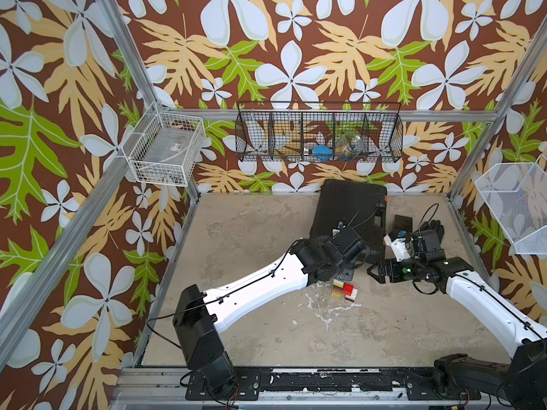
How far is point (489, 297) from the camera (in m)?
0.511
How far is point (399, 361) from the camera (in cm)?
80.2
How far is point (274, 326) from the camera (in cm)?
86.7
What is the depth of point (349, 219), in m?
1.040
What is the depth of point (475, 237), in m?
1.115
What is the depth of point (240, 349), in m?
0.822
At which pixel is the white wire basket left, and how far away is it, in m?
(161, 147), 0.869 m
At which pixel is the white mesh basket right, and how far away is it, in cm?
(535, 208), 80.4 cm
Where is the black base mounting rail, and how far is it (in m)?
(415, 384), 0.752 m
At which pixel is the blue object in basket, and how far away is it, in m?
(321, 151), 0.959 m
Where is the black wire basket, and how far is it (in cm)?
(287, 131), 97.5 cm
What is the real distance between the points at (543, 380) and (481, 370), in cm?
15.6
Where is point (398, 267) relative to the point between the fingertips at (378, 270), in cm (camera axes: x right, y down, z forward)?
3.2, -2.6, -10.0
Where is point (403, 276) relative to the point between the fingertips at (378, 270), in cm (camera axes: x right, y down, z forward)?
4.3, -0.1, -10.7
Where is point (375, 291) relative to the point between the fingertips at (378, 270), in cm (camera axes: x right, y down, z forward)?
1.6, 9.1, 9.3
